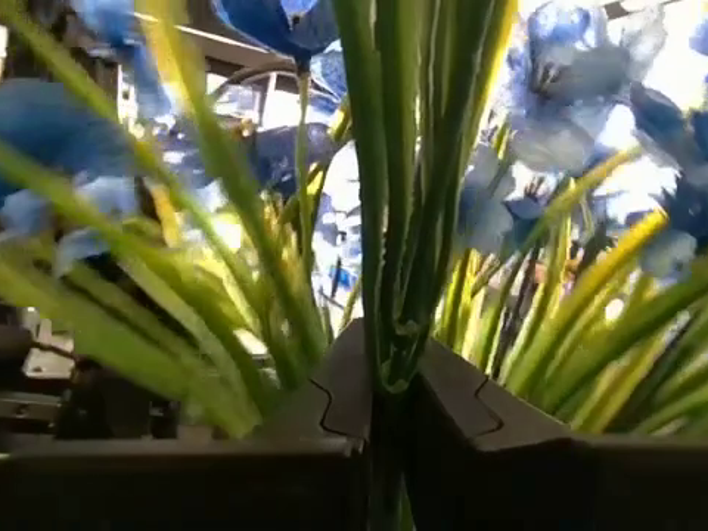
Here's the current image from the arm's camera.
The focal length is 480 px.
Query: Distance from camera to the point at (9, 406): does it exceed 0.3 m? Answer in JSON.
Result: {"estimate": false}
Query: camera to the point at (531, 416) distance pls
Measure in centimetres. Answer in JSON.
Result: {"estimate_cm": 6.4}
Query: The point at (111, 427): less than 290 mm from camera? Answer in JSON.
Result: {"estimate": true}
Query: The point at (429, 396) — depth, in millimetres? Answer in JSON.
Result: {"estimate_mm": 71}
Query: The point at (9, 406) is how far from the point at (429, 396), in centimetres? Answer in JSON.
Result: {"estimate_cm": 20.4}
